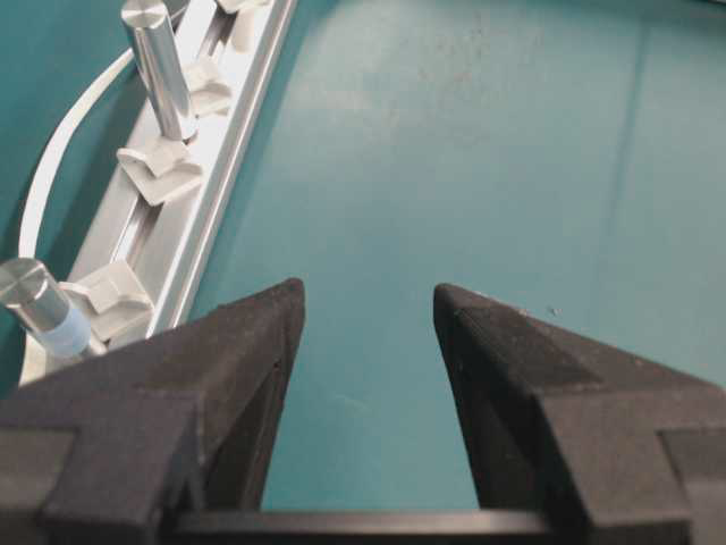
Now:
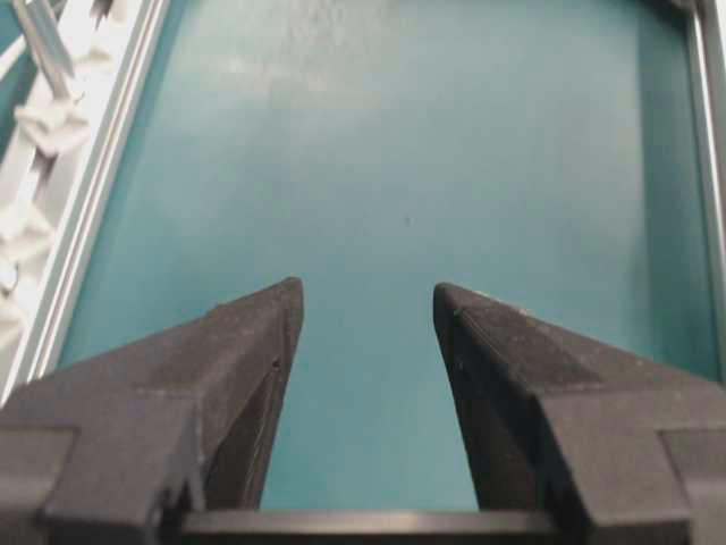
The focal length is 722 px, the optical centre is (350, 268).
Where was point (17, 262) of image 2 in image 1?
[108, 339]
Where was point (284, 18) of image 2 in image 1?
[415, 54]
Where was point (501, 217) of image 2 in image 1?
[664, 311]
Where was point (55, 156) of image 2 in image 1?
[159, 205]
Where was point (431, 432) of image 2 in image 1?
out of view
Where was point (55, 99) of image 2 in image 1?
[163, 138]
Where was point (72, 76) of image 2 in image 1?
[184, 112]
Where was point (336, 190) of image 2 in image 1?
[470, 262]
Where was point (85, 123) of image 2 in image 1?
[196, 168]
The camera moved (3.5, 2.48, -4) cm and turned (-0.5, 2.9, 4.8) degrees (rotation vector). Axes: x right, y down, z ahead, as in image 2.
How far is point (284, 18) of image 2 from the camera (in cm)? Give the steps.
Same point in image 1: (415, 54)
Lens distortion: small
Corrected for the turn = (415, 54) rotated by (0.5, -2.9, -4.8) degrees = (360, 45)
Parallax in x = 360 - 284 = 76 px
Pixels from centre = 360 - 350 = 10 px
Depth = (focal length * move right - pixels from centre * move ahead) / parallax = (722 * 3.5 - 10 * (-4)) / 76 = (2527 - (-40)) / 76 = 2567 / 76 = 33.8 cm
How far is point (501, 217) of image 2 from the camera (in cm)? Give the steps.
Same point in image 1: (664, 311)
Lens distortion: small
Corrected for the turn = (664, 311) rotated by (0.5, -2.9, -4.8) degrees = (624, 280)
Parallax in x = 624 - 501 = 123 px
Pixels from centre = 624 - 350 = 274 px
Depth = (focal length * move right - pixels from centre * move ahead) / parallax = (722 * 3.5 - 274 * (-4)) / 123 = (2527 - (-1096)) / 123 = 3623 / 123 = 29.5 cm
